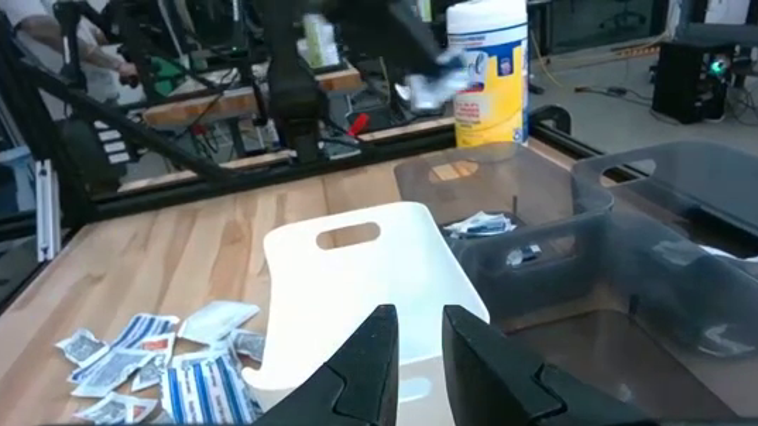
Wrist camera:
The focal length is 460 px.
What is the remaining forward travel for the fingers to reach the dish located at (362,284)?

288 mm

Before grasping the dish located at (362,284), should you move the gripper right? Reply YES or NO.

NO

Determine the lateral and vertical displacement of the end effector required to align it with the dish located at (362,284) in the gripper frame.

left by 34 mm / down by 120 mm

